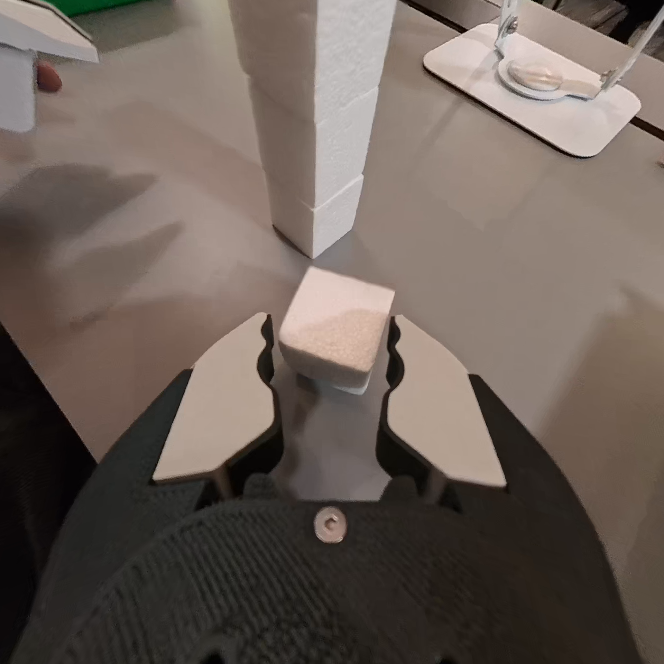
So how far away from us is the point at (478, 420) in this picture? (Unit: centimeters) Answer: 7.6 centimeters
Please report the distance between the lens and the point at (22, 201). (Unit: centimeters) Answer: 21.8 centimeters
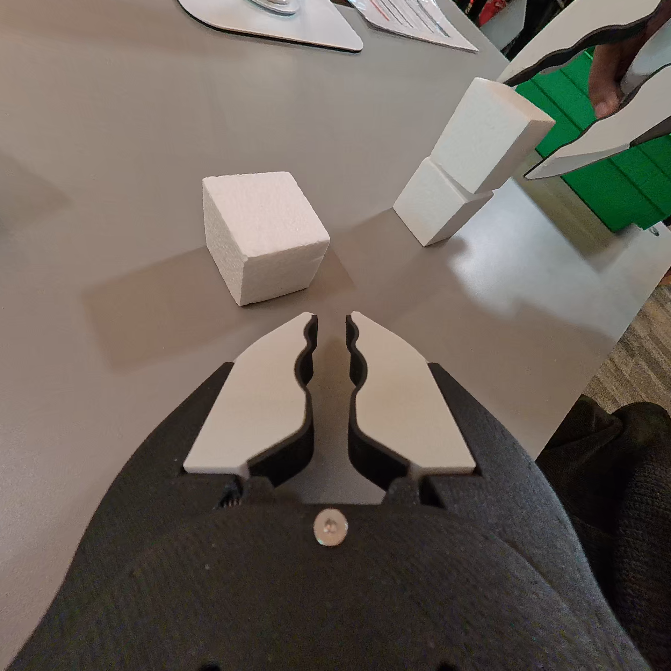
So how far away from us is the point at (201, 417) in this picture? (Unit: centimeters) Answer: 7.5 centimeters
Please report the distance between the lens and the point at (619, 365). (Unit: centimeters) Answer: 162.2 centimeters
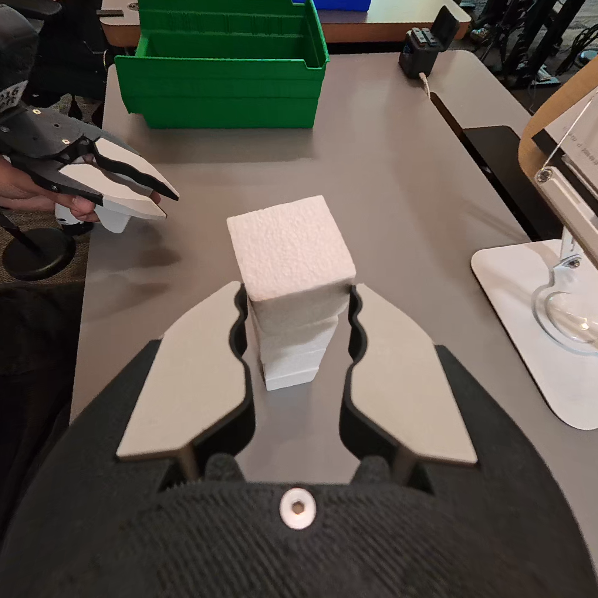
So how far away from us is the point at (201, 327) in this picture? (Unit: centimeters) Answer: 9.9 centimeters
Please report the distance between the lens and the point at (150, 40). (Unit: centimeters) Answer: 51.7 centimeters
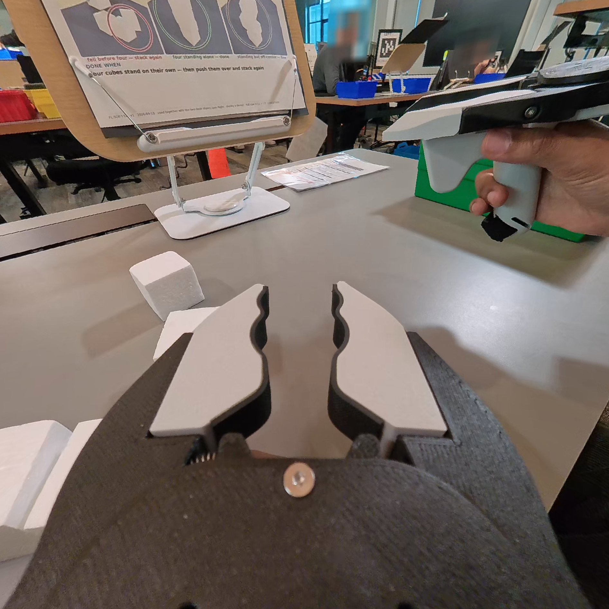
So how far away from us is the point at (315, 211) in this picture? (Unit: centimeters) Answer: 48.2 centimeters
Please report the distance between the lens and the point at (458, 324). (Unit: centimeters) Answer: 26.0 centimeters
